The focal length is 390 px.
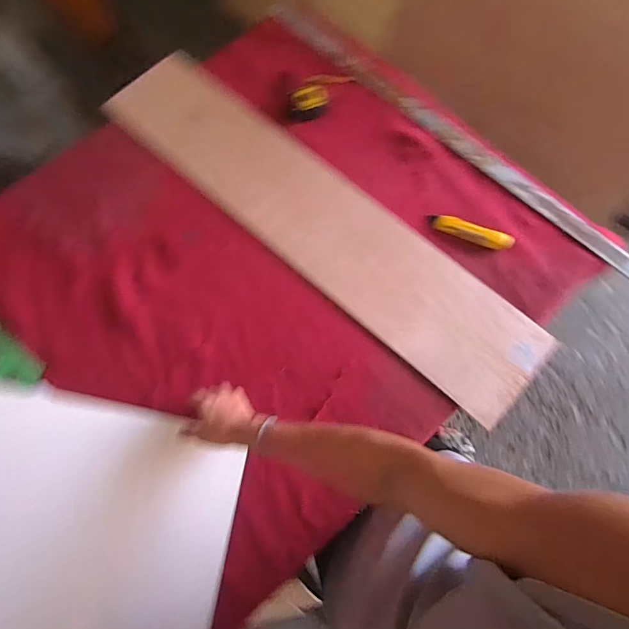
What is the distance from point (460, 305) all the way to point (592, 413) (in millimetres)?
1092

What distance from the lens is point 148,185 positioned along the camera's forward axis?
0.795 meters

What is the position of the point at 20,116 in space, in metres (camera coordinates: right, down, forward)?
(-1.055, -0.709, 1.386)

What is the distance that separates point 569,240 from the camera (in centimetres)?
73.1

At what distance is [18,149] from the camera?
1.422 metres

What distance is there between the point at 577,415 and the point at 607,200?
1008mm

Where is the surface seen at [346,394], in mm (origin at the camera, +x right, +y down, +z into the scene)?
(53, 134, 651)

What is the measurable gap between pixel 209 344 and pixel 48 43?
1.538 meters

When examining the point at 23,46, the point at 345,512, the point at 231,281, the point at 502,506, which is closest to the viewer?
the point at 502,506

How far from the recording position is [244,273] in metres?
0.717

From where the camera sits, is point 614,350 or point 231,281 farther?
point 614,350

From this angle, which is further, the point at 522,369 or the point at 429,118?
the point at 429,118

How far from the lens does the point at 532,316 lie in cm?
70.9

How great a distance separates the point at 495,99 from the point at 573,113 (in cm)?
32.4

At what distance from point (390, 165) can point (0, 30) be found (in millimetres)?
1371

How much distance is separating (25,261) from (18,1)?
4.692 ft

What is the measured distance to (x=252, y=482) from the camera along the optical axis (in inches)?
24.08

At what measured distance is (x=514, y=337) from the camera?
2.211 feet

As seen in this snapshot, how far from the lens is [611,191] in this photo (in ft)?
5.713

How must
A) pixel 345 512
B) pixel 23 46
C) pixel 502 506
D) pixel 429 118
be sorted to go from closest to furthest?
pixel 502 506 < pixel 345 512 < pixel 429 118 < pixel 23 46

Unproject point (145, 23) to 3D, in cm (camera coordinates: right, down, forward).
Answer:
(-97.7, -167.8, 224.6)

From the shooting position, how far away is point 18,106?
137.0 centimetres

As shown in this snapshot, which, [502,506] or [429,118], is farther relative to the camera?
[429,118]
